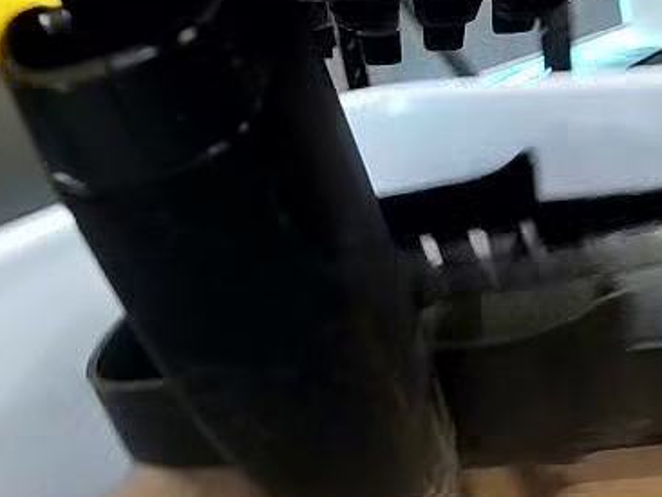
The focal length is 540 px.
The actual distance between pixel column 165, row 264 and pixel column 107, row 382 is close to 8.0 cm.
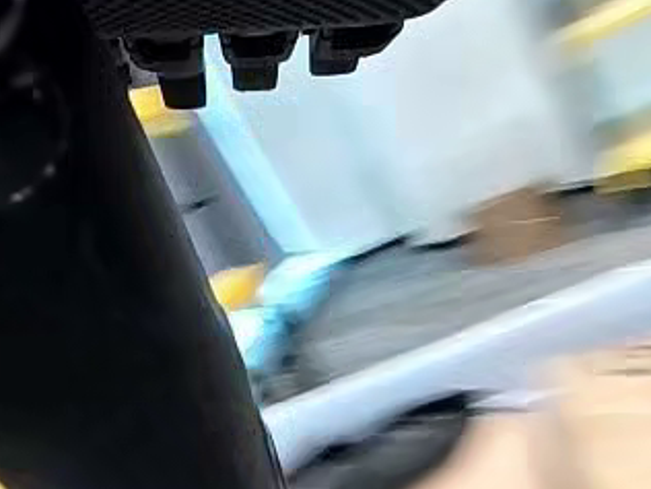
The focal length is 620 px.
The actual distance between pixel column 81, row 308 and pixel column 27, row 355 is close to 0.7 cm.
